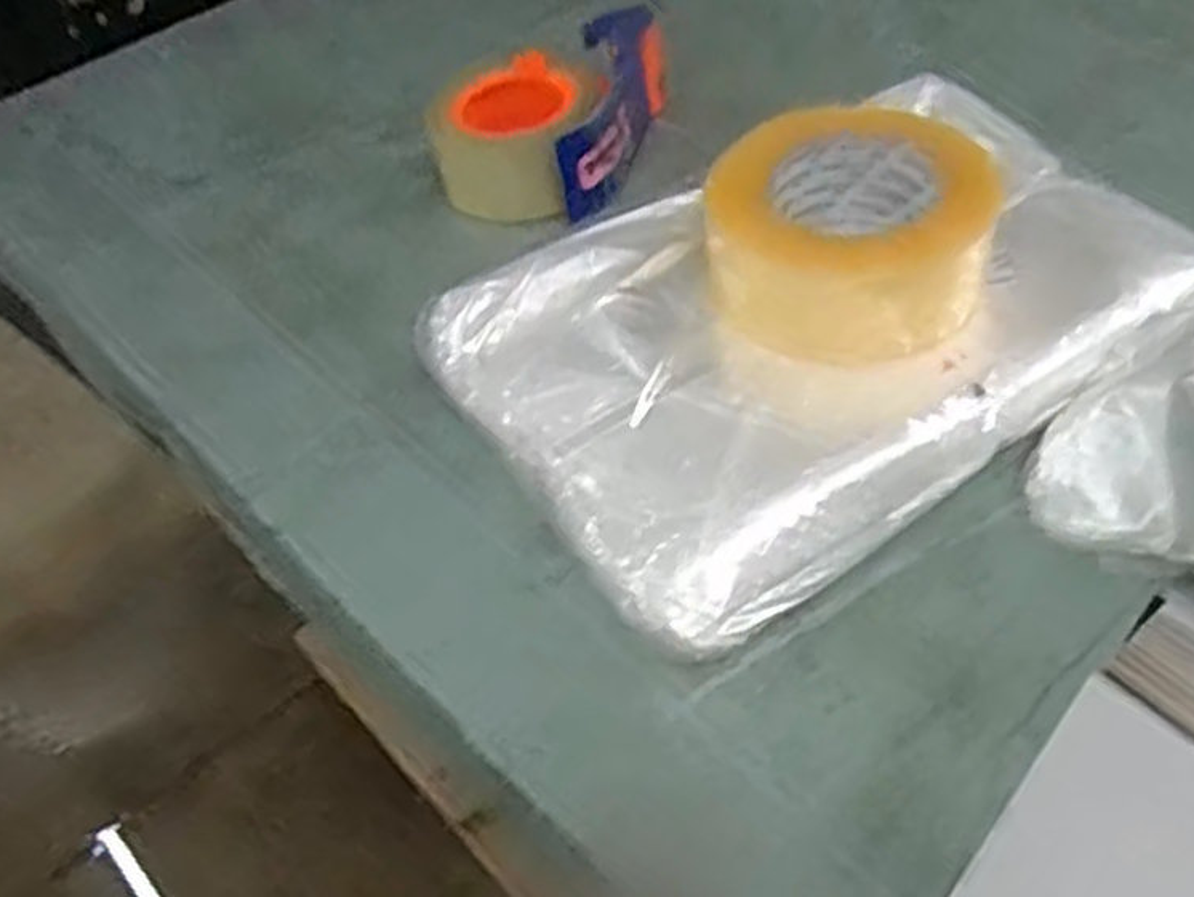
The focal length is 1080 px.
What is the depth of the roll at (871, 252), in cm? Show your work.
Edges: (703, 203), (1004, 203)
True size ≈ 13.9 cm
Apparent size = 1004 - 703 = 301 px
Distance from the camera = focal length × true size / apparent size = 1080 × 13.9 / 301 = 49.9 cm
